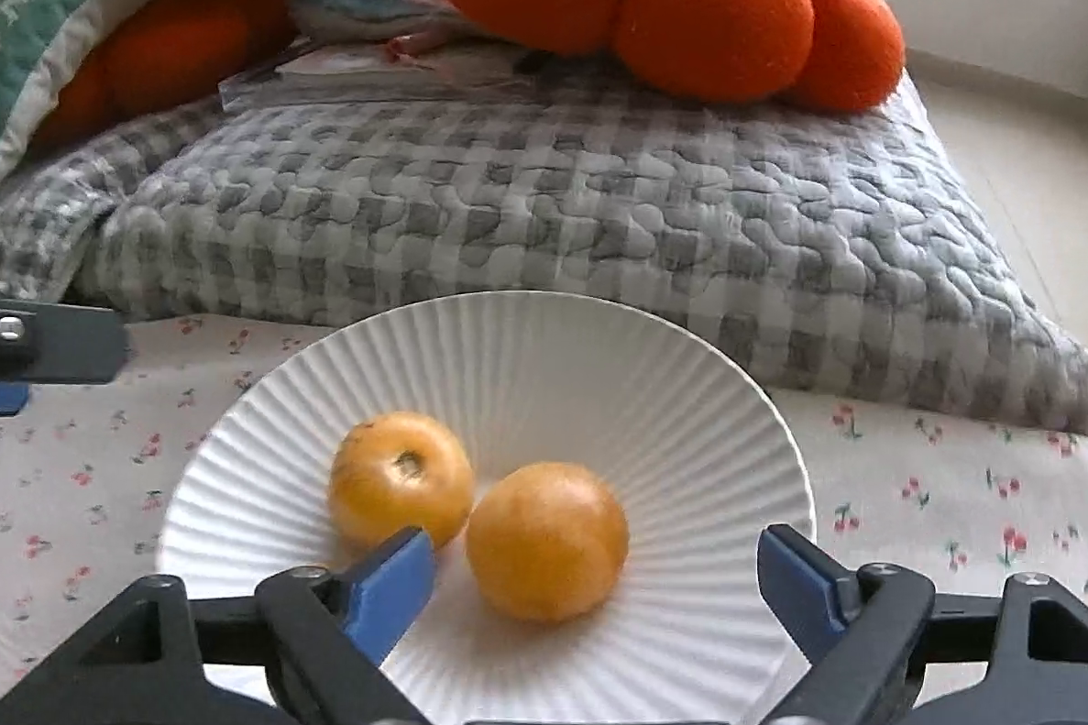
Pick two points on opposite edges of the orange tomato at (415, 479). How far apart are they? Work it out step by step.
True size: about 4.9 cm
Edges: (328, 495), (472, 470)
Size in the image = sqrt((472 - 328)^2 + (495 - 470)^2) = 146 px
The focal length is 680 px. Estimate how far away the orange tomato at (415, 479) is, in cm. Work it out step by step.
Depth = focal length * true size / size in the image = 680 * 4.9 / 146 = 22.8 cm
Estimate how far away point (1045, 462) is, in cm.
25.8
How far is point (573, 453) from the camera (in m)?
0.255
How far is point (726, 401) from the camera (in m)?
0.237
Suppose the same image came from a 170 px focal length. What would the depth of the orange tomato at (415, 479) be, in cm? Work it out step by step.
Depth = focal length * true size / size in the image = 170 * 4.9 / 146 = 5.7 cm
